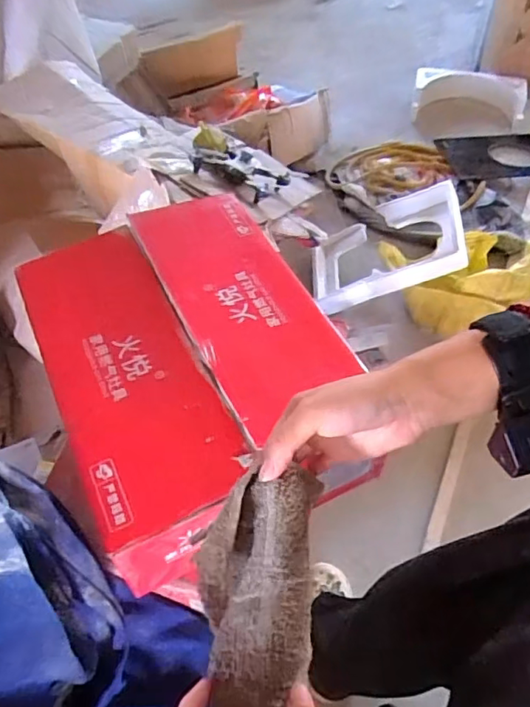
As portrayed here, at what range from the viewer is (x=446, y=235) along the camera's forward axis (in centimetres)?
158.6

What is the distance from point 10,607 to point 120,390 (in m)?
0.23

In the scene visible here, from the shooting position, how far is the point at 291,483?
1.161ft

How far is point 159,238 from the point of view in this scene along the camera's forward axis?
2.285 feet

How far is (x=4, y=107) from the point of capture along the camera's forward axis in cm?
141.9

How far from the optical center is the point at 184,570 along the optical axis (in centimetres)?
57.7

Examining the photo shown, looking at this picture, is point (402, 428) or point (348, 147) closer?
point (402, 428)

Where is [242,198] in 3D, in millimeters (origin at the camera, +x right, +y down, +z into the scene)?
(-55, -381, 1359)

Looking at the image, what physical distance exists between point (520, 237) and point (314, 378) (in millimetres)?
1489

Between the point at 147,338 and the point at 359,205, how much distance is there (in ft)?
4.87

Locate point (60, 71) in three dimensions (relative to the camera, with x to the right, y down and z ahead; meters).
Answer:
(-0.575, -0.790, 1.556)

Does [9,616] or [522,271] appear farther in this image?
[522,271]

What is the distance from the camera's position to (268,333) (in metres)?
0.63

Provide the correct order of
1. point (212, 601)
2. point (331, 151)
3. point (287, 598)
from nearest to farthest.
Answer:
point (287, 598), point (212, 601), point (331, 151)

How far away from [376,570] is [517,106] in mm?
2032

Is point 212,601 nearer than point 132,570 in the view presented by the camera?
Yes

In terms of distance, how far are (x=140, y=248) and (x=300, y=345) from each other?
0.779 ft

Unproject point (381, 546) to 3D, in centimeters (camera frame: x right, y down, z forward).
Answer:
(26.5, 44.0, 126.5)

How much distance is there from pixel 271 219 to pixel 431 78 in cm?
163.7

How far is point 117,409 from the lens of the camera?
573 mm

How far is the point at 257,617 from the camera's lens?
1.094 ft

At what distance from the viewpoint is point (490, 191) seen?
2010 mm

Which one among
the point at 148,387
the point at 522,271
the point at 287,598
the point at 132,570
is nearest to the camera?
the point at 287,598
